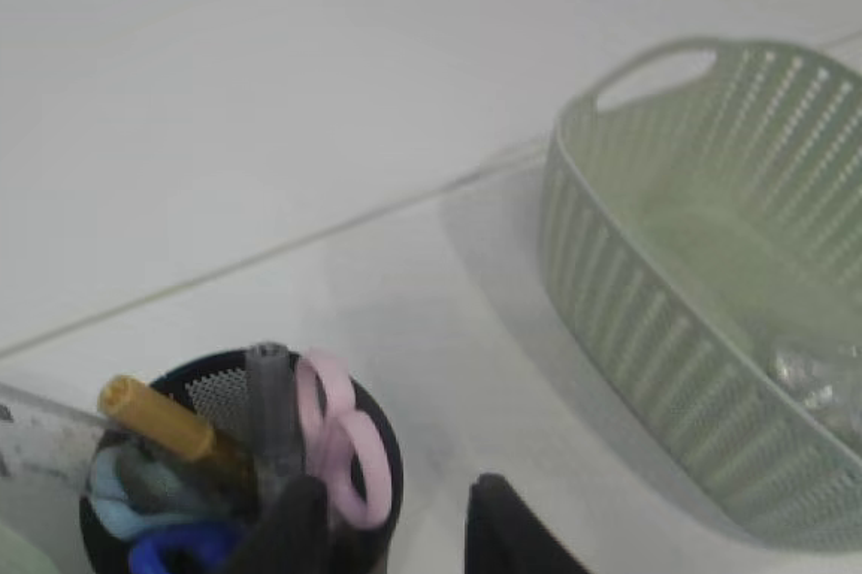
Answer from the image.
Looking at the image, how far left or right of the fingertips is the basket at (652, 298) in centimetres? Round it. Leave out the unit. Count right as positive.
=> 9
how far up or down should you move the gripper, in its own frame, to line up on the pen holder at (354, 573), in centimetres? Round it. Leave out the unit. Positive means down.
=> 5
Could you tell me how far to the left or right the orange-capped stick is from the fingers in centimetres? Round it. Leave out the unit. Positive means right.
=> -6
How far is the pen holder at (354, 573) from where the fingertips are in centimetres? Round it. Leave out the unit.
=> 7
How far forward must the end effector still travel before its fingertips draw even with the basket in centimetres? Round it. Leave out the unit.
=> 15
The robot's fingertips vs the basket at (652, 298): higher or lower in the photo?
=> lower
